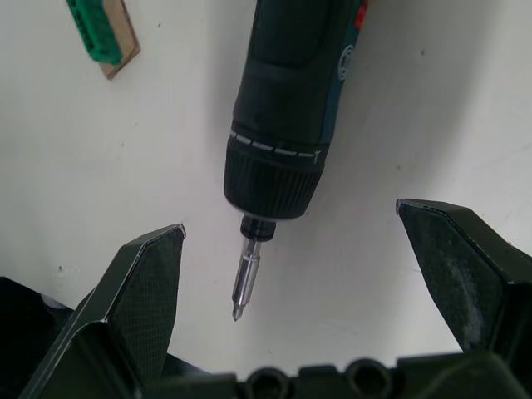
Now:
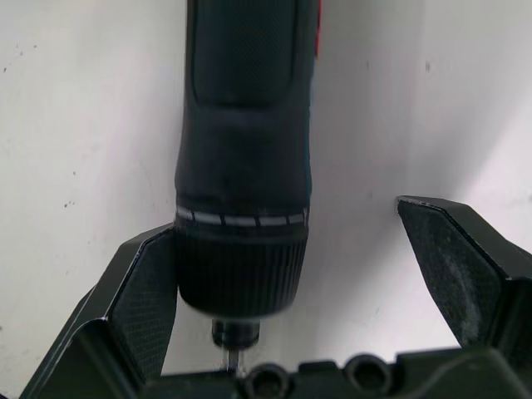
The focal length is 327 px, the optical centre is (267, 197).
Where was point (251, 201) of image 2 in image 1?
moved
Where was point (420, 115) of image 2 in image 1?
[430, 90]
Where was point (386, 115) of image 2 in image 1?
[400, 99]
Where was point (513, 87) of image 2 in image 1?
[513, 41]
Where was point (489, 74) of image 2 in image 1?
[486, 37]
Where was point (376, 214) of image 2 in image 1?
[411, 179]
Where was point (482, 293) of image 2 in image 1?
on the gripper
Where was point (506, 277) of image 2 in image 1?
on the gripper
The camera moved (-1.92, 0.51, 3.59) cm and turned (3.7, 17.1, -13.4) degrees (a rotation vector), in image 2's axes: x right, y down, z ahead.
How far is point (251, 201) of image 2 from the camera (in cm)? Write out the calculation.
Match in image 1: it moved, so can't triangulate
Depth by eye ≈ 7.6 cm
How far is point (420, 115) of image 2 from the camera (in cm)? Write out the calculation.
Match in image 1: (430, 90)
Lens distortion: small
Corrected for the turn = (430, 90) rotated by (-3.7, -17.1, 13.4) degrees = (335, 147)
Parallax in x = 335 − 420 = -85 px
Pixels from centre = 335 − 267 = 68 px
Depth = (focal length × move right − pixels from centre × move ahead) / parallax = (327 × (-1.92) − 68 × 3.59) / (-85) = (-627.84 − 244.12) / (-85) = -871.96 / (-85) = 10.3 cm
